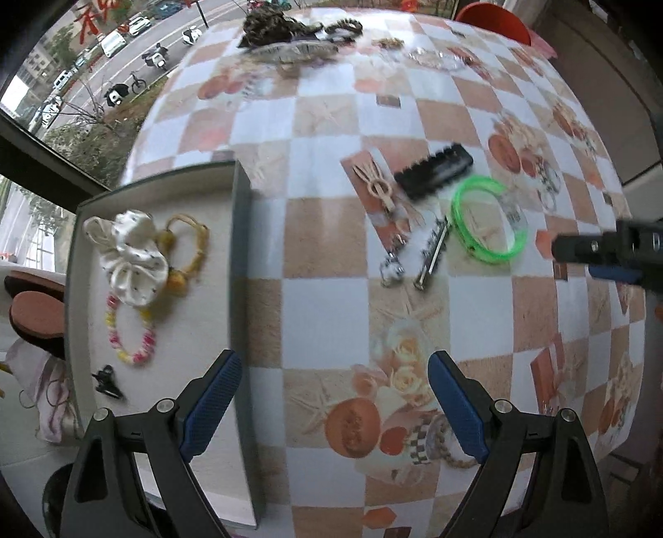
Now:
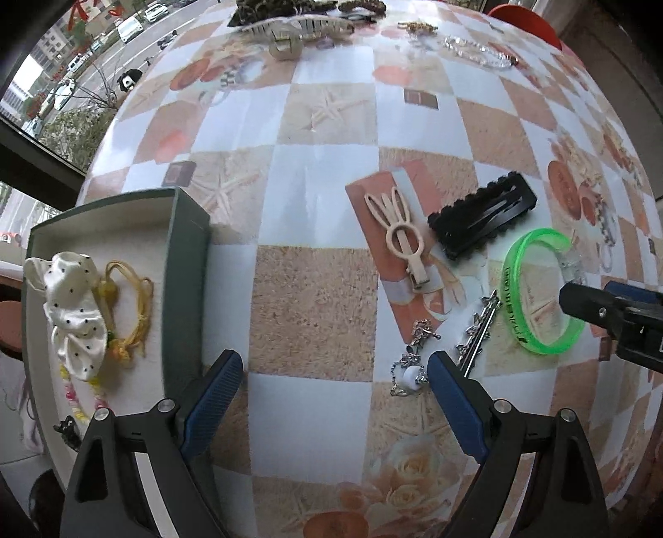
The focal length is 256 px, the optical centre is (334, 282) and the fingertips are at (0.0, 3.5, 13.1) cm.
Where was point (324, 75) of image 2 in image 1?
[319, 88]
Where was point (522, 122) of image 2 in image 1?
[468, 109]
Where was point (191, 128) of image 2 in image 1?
[226, 127]
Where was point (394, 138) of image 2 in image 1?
[370, 129]
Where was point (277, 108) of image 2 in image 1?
[289, 114]
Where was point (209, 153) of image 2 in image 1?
[243, 144]
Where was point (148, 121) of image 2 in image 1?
[185, 123]
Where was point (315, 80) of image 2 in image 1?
[313, 93]
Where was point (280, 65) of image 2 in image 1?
[286, 81]
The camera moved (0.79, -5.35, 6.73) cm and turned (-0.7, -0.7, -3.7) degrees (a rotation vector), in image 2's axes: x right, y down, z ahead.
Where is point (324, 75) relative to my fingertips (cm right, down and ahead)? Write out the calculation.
Match in image 1: (319, 88)
Lens distortion: too large to triangulate
Depth: about 14.9 cm
Right of the camera: about -0.7 cm
Down from the camera: about -16.0 cm
From the fingertips = (right, down, depth) - fingertips = (-0.7, -16.0, 14.9) - (0.0, 3.5, 13.1) = (-0.7, -19.5, 1.8) cm
Between the fingers? no
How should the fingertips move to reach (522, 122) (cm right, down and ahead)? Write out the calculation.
Match in image 1: (468, 109)
Lens distortion: too large to triangulate
Depth: about 14.0 cm
Right of the camera: about 15.9 cm
Down from the camera: about -13.6 cm
From the fingertips = (right, down, depth) - fingertips = (15.9, -13.6, 14.0) - (0.0, 3.5, 13.1) = (15.9, -17.1, 0.9) cm
Between the fingers? no
